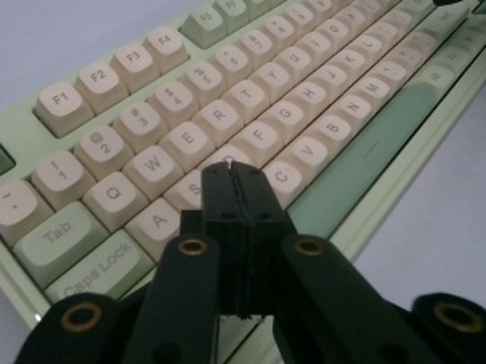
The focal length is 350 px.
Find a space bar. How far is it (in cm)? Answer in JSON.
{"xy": [318, 210], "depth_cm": 13.3}
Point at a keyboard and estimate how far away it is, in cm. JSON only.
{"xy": [311, 79], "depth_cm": 17.1}
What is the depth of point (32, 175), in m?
0.128
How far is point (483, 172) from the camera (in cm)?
18.2
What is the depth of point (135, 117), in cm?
14.2
